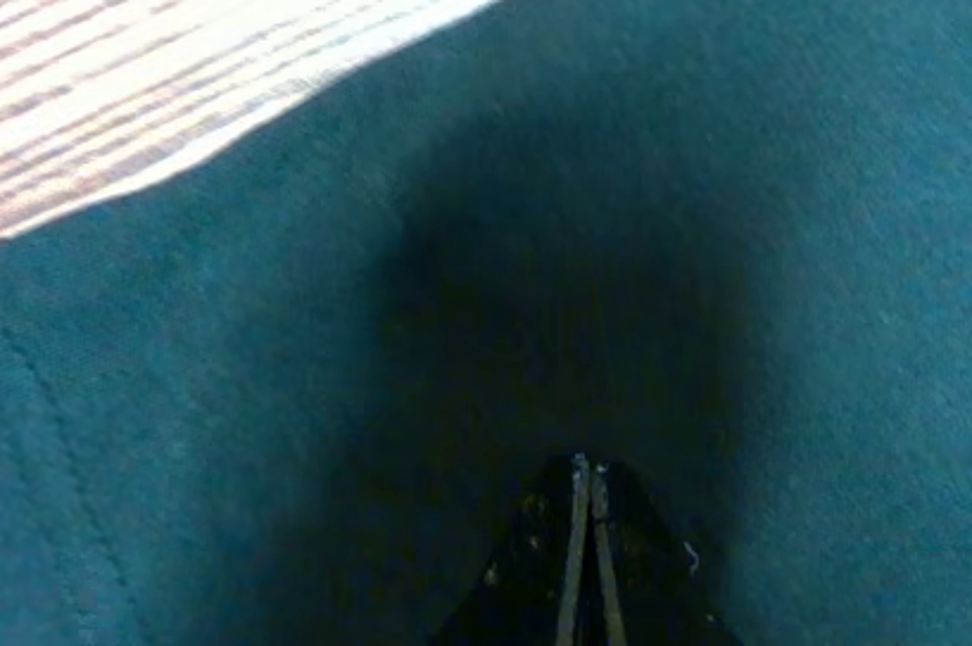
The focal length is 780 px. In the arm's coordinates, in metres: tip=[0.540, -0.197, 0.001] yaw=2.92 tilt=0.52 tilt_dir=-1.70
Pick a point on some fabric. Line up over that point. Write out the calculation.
Fabric: pixel (837, 219)
Spot straight below the gripper: (589, 480)
Error right in the picture ≈ 0.032 m
Error up in the picture ≈ 0.035 m
Picture right, in the arm's axes = (cos(yaw), sin(yaw)) = (cos(2.92), sin(2.92)) = (-0.976, 0.220)
Picture up, in the arm's axes = (-sin(yaw), cos(yaw)) = (-0.220, -0.976)
Move = error right * picture right + error up * picture up = 0.032 * (-0.976, 0.220) + 0.035 * (-0.220, -0.976) = (-0.039, -0.027) m
Target = tip + move = (0.540, -0.197) + (-0.039, -0.027) = (0.501, -0.224) m
Distance to move = sqrt((-0.039)^2 + (-0.027)^2) = 0.047 m
Lined up before moving (within 0.02 m)? 0.047 >= 0.02, so no
